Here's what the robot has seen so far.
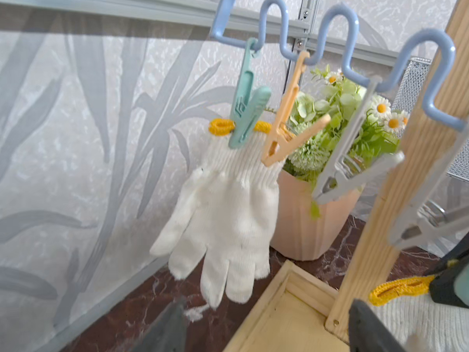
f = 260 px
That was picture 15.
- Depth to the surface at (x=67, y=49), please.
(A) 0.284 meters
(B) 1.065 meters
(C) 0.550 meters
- A
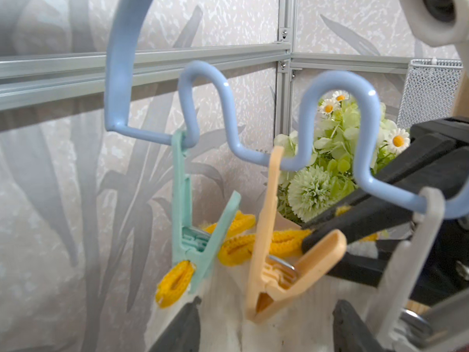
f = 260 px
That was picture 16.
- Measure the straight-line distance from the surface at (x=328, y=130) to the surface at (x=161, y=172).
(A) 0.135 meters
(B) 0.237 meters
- B
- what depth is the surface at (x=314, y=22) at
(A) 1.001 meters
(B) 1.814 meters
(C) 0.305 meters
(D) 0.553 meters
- D
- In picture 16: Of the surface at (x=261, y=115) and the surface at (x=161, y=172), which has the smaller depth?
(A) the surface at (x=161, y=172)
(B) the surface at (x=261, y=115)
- A
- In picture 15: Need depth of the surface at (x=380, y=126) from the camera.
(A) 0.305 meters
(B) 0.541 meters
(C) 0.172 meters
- A
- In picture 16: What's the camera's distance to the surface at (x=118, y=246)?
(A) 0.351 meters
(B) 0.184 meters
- A
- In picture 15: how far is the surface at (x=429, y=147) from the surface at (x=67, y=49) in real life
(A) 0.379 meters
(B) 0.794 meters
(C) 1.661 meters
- A
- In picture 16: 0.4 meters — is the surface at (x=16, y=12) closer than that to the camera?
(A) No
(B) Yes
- B
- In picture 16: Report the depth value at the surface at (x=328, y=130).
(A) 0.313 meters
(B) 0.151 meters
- A
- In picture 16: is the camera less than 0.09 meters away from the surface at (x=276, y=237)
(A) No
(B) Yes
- A
